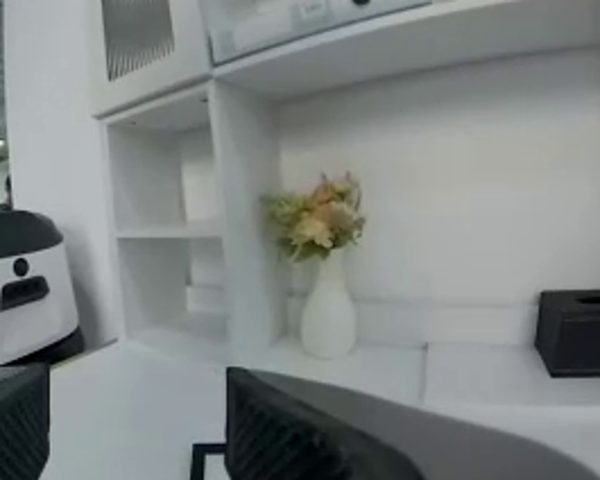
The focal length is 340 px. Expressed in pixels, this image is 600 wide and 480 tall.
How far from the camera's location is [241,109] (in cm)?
59.0

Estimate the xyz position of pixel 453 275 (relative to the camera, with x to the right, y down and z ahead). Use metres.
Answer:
(0.285, 0.065, 0.678)

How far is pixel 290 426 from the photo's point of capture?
7.6 cm

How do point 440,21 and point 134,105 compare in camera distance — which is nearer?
point 440,21

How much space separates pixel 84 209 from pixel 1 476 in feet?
3.734

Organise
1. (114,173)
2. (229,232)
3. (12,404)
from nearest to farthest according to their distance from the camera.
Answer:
1. (12,404)
2. (229,232)
3. (114,173)

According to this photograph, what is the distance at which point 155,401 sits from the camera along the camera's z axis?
0.481 metres

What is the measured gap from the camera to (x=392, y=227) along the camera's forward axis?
0.700m

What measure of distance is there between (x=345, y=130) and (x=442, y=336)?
42.8cm

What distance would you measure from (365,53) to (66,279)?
3.246 ft

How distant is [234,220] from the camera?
559mm

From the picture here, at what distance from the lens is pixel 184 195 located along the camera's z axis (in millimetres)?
848

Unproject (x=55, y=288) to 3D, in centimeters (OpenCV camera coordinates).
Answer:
(-69.2, 16.7, 82.6)

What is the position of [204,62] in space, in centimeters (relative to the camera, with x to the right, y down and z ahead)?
(-13.1, -28.1, 48.6)

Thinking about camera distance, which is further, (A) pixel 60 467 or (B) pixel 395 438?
(A) pixel 60 467

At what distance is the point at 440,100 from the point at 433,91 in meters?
0.020

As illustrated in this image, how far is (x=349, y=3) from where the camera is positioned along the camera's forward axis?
16.52 inches

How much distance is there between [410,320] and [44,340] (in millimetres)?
918

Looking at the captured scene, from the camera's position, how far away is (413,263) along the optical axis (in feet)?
2.288

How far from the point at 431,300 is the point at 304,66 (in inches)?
18.67

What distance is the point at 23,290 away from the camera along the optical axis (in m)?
0.707

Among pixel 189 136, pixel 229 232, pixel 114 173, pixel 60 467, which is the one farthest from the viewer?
pixel 189 136
